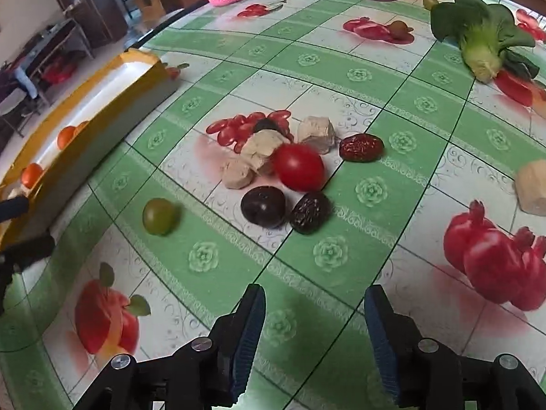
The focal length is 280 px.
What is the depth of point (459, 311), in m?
0.139
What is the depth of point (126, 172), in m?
0.217
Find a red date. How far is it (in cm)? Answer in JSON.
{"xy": [360, 148], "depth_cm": 17.8}
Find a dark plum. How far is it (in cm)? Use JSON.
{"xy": [264, 206], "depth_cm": 16.0}
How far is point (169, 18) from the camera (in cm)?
37.5
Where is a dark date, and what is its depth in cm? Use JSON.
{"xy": [311, 211], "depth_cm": 16.0}
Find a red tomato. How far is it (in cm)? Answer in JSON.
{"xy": [298, 168], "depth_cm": 16.2}
